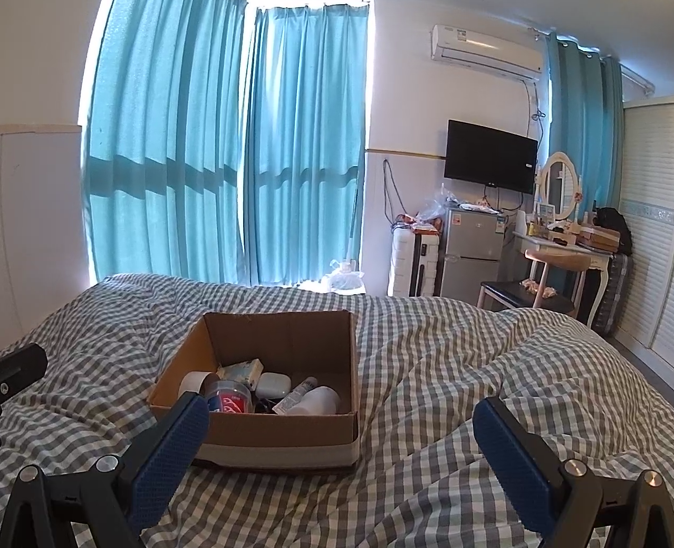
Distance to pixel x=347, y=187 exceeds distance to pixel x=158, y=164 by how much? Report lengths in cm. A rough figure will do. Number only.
113
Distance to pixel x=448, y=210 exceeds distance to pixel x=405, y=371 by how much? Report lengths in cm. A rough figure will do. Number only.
150
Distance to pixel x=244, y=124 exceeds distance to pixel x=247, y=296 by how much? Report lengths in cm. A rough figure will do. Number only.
148
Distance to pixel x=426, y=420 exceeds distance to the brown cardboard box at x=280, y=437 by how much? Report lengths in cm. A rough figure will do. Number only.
8
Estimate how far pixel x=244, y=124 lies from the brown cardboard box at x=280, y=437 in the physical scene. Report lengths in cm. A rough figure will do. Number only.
244
